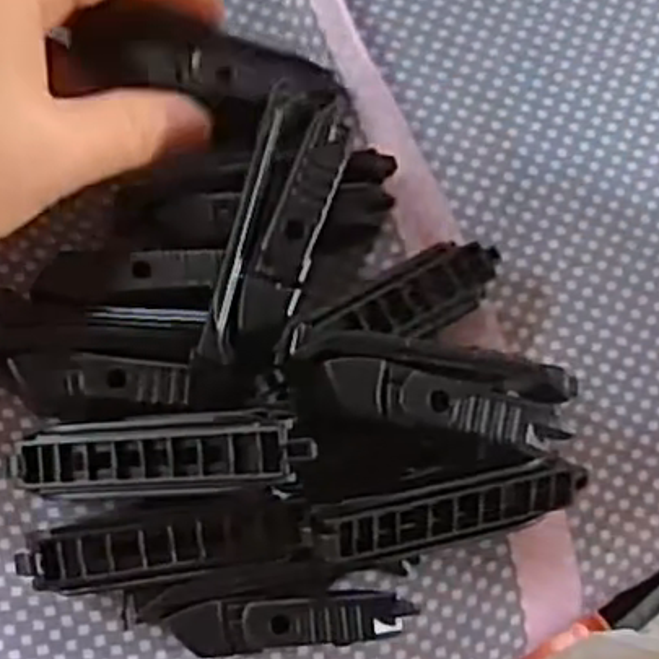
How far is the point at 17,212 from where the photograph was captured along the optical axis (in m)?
0.230

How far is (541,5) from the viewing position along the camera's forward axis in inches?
13.38

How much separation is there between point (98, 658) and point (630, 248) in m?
0.202

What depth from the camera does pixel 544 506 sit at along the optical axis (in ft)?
0.901

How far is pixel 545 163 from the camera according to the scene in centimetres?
32.4

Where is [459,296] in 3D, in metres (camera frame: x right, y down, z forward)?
(0.035, -0.008, 0.290)

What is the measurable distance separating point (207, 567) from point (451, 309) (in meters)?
0.102

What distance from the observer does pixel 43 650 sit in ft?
0.822

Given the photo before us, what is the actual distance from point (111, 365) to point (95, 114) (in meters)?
0.063

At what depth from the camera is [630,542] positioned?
29.8 cm

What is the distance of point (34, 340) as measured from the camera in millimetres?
255

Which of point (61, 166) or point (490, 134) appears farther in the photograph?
point (490, 134)

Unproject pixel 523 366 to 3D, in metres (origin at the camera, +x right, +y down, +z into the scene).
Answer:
(0.048, 0.011, 0.259)

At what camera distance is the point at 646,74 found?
1.123 ft

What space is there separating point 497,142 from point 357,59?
0.050 metres

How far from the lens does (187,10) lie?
0.271 m

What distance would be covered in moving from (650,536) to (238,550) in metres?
0.127

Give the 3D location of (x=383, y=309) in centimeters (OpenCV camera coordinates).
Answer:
(1.4, -0.4, 27.6)

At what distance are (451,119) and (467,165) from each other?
16 millimetres
